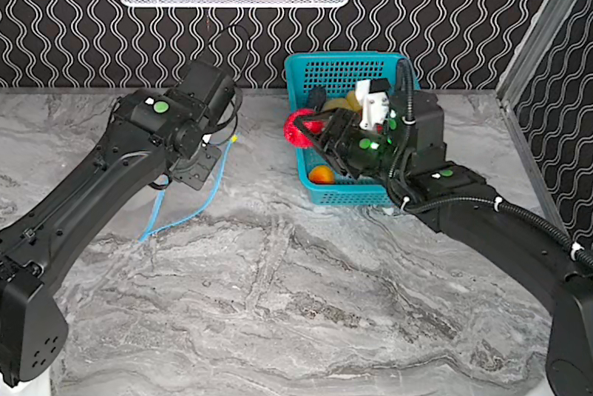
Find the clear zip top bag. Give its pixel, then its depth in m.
(180, 202), 1.061 m
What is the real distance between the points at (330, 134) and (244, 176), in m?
0.340
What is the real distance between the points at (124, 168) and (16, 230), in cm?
11.3
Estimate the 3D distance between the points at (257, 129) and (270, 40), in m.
0.191
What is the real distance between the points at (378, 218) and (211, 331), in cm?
37.7
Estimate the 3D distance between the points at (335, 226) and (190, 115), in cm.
53.2
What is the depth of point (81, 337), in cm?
88.9
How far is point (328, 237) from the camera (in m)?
1.002
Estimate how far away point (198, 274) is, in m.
0.960
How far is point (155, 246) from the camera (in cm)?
99.2
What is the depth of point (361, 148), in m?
0.759
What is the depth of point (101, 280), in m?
0.949
